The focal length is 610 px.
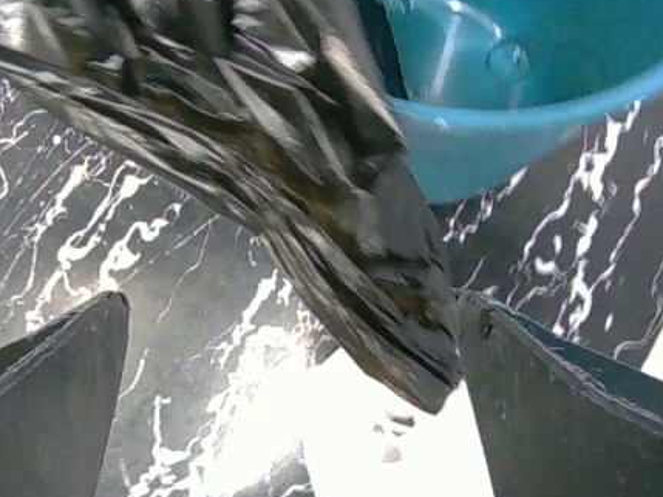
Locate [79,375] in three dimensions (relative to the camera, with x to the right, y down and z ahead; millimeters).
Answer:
(-48, 24, 114)

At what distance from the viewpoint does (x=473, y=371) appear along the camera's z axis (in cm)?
14.1

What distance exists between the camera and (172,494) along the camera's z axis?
468 millimetres

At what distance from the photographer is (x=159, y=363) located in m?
0.482

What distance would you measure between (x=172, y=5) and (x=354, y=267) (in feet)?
0.324

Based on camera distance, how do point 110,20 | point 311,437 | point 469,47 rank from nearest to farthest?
point 110,20 → point 311,437 → point 469,47

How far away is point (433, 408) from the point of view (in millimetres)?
207

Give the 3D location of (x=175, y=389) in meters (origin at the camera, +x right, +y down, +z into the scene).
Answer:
(-0.124, 0.112, 0.479)

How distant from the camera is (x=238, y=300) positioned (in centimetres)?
48.6

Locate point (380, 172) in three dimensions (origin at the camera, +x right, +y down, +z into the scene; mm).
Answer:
(15, -23, 184)

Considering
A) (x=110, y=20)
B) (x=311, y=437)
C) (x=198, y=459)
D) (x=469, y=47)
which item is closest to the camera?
(x=110, y=20)

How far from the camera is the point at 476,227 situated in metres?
0.485

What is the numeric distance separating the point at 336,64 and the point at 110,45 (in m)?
0.067

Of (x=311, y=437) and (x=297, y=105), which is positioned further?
(x=311, y=437)

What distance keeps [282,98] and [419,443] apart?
0.257m

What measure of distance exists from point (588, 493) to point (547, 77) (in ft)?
1.444

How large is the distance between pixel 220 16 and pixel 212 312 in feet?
1.087

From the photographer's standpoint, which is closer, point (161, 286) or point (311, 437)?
point (311, 437)

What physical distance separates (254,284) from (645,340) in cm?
30.2

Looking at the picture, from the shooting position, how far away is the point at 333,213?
182 mm

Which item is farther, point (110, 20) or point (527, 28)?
point (527, 28)

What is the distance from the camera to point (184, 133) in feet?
0.587

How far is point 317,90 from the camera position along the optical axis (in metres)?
0.182
